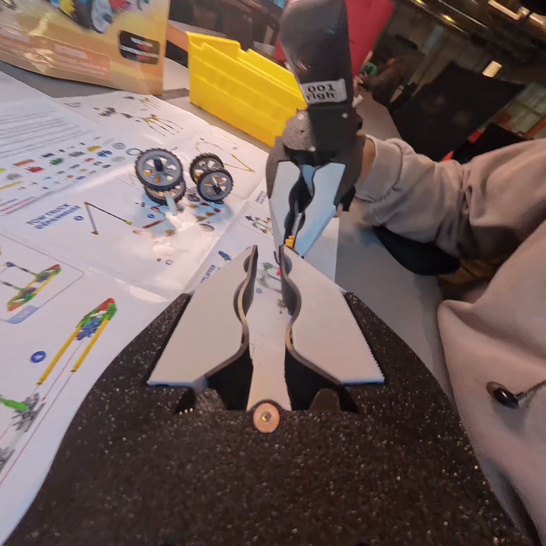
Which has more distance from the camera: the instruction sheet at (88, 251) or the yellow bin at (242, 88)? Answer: The yellow bin sits farther back.
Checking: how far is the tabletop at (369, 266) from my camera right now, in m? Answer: 0.333 m, roughly.
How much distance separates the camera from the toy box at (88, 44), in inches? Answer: About 13.2 in from the camera.
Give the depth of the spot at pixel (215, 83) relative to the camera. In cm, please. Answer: It's roughly 43.6 cm from the lens.
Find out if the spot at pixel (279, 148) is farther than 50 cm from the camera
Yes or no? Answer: No.
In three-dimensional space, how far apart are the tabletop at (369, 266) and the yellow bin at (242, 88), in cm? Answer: Estimated: 39.7 cm.
